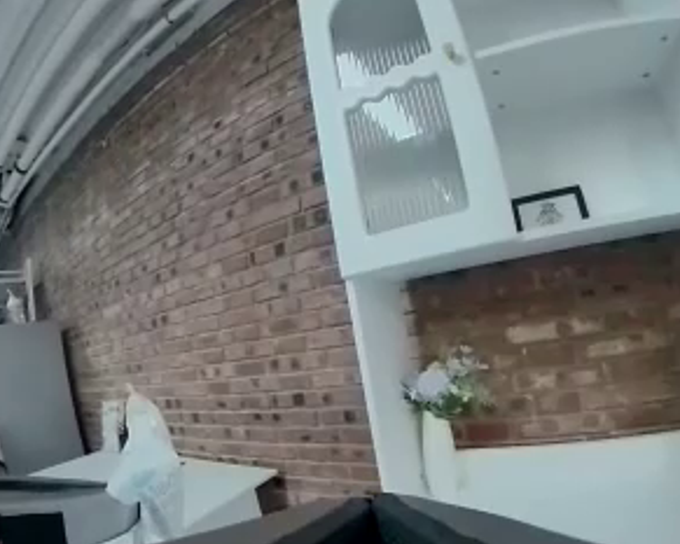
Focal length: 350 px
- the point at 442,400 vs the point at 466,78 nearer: The point at 466,78.
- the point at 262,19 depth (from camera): 117.8cm.
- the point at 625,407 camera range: 60.0cm.
